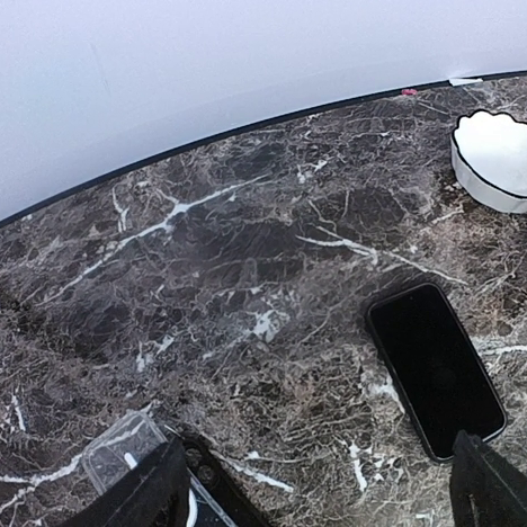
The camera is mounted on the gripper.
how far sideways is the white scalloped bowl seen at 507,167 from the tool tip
right by 0.229 m
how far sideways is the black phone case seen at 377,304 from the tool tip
right by 0.053 m
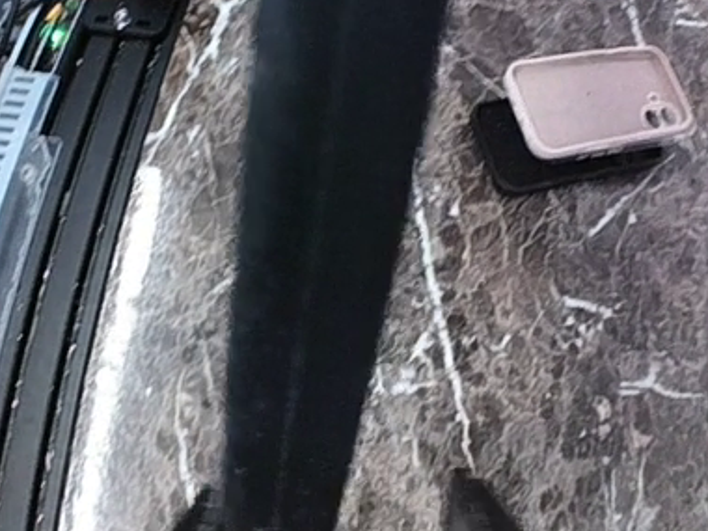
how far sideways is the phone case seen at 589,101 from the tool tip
right by 0.181 m
